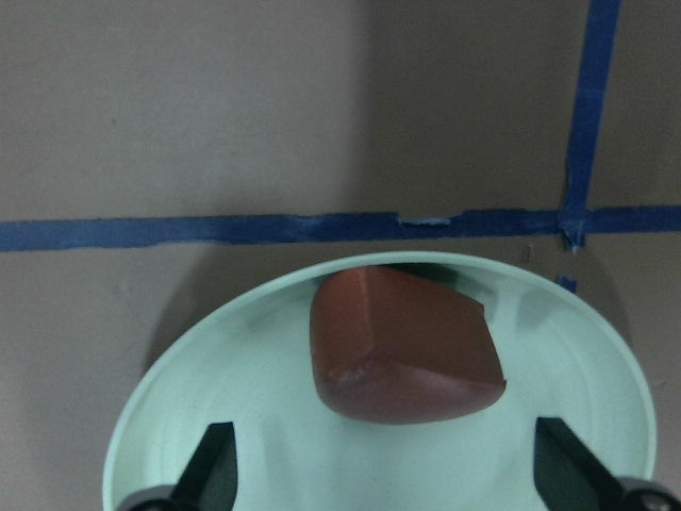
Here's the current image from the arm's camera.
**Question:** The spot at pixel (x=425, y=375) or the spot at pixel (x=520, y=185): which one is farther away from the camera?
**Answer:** spot at pixel (x=520, y=185)

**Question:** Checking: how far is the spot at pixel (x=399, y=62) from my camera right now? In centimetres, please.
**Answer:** 14.8

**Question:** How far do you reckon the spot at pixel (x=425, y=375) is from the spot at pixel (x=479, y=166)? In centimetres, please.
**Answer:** 7.3

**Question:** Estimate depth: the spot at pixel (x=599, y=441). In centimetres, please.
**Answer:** 19.1

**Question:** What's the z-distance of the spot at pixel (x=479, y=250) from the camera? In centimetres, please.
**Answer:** 17.4

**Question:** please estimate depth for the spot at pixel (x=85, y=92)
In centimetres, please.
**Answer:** 14.3

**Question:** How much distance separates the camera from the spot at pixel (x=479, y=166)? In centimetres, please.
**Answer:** 16.2

